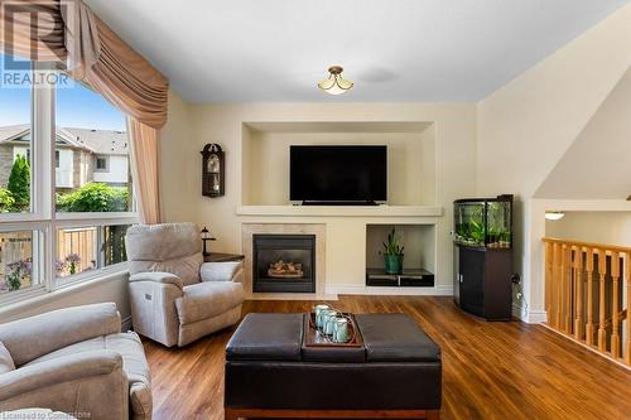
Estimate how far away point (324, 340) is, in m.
1.801
